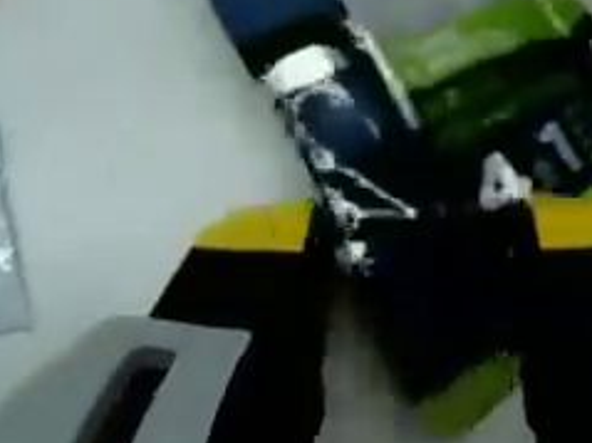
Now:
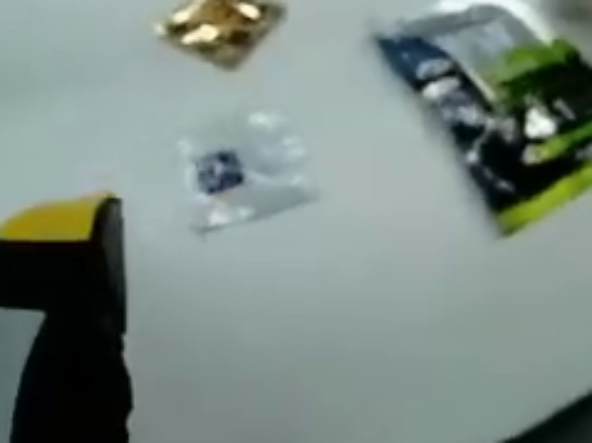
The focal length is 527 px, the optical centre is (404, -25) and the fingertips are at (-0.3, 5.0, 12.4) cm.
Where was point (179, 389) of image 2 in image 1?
out of view
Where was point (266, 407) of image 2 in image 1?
out of view
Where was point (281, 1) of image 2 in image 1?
out of view
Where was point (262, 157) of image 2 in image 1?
out of view
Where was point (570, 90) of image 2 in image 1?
[575, 101]
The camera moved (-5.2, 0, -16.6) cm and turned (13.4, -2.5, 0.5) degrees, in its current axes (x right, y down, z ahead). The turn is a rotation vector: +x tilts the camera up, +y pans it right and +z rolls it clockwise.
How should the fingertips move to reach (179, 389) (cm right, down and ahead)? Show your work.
Match in image 1: out of view, so can't triangulate
Depth ~ 14.8 cm
Right of the camera ~ -9.1 cm
Down from the camera ~ 16.7 cm
From the fingertips = (right, down, depth) - fingertips = (-9.1, 16.7, 14.8) - (-0.3, 5.0, 12.4) = (-8.8, 11.7, 2.4) cm
Between the fingers? no
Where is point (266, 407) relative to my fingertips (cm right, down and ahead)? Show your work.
Match in image 1: out of view, so can't triangulate
Depth ~ 15.0 cm
Right of the camera ~ -5.5 cm
Down from the camera ~ 17.0 cm
From the fingertips = (right, down, depth) - fingertips = (-5.5, 17.0, 15.0) - (-0.3, 5.0, 12.4) = (-5.2, 12.0, 2.6) cm
Between the fingers? no
